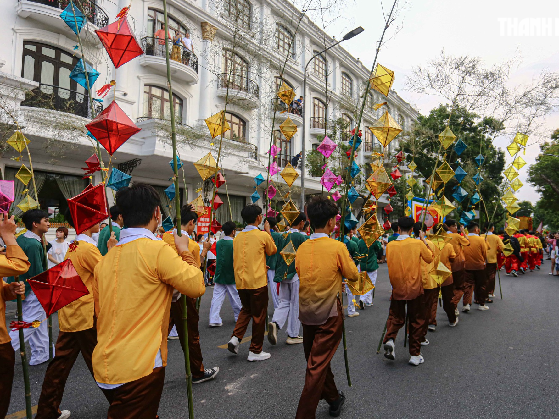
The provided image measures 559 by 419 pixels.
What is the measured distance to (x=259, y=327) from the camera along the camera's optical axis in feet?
15.0

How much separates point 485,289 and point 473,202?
3407 millimetres

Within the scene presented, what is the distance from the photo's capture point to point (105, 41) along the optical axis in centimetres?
287

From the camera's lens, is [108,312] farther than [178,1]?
No

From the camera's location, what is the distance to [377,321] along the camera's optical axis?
21.4ft

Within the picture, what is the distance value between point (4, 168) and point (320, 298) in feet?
38.4

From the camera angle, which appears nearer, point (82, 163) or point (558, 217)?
point (82, 163)

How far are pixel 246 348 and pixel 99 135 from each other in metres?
3.60

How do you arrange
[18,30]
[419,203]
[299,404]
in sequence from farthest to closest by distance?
1. [18,30]
2. [419,203]
3. [299,404]

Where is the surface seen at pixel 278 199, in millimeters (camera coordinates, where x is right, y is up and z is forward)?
(-11, 423, 15402)

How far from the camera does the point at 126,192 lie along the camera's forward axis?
213 centimetres

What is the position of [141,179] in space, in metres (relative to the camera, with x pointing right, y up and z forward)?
(-5.46, 1.21, 14.72)

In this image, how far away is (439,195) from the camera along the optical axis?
718 centimetres

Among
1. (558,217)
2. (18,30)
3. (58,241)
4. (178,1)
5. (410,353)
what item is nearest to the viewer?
(410,353)

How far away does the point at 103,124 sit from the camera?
101 inches

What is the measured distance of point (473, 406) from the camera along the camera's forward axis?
3.34 metres

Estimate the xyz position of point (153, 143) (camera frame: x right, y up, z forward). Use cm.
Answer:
(-419, 221, 1237)

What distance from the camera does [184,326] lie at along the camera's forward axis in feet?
7.74

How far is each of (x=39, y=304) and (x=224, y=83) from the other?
12869 millimetres

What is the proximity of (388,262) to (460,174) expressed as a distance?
13.0ft

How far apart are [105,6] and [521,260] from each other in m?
18.3

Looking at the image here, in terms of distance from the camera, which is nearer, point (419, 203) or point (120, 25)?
point (120, 25)

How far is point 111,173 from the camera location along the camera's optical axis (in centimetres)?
413
